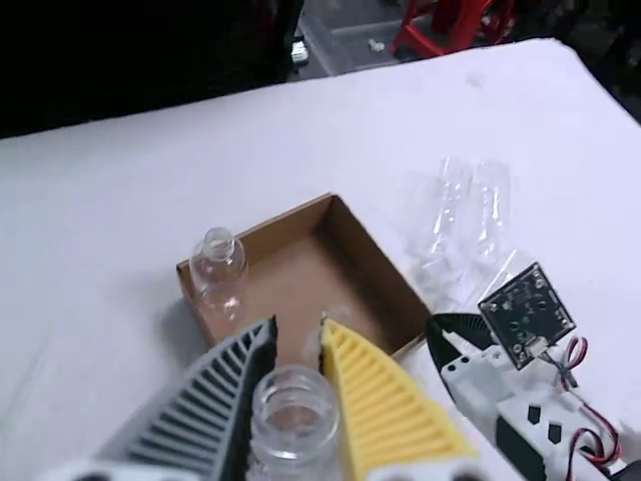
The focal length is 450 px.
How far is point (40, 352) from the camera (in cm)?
36.6
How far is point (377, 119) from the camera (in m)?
0.557
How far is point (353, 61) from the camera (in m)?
1.689
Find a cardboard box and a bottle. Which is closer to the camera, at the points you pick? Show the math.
Cardboard box: at (316, 265), depth ≈ 43.2 cm
Bottle: at (218, 266), depth ≈ 33.1 cm
Comparison: 33.1 < 43.2
Closer to the camera: bottle
